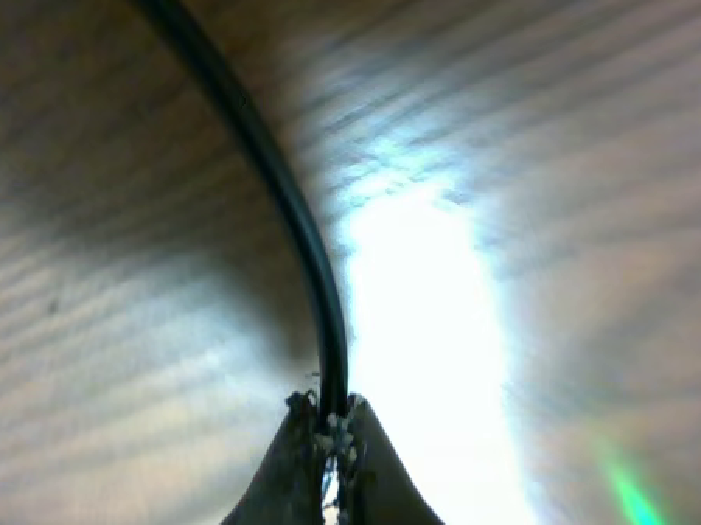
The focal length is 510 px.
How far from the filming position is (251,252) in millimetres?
87

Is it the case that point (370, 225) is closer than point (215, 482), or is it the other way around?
point (370, 225)

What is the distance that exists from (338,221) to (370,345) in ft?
0.103

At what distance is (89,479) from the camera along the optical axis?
120mm

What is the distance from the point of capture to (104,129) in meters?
0.071

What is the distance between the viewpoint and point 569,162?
8.4 centimetres

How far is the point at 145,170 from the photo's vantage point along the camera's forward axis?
0.246 feet

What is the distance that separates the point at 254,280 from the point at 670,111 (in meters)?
0.073

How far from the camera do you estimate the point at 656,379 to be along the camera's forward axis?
4.85 inches

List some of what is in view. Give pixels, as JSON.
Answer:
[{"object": "black cable", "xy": [291, 218]}]

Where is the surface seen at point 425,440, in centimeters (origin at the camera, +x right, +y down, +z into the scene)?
(1.8, 4.4, 12.7)

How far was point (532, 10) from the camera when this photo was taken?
6.9cm

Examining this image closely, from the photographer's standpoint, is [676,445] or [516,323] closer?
[516,323]

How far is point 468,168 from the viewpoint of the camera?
82mm

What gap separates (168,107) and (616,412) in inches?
4.91

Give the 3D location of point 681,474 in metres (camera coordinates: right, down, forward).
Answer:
(0.097, 0.062, 0.153)

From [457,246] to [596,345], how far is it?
0.046 m

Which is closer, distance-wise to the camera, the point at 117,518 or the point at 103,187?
the point at 103,187
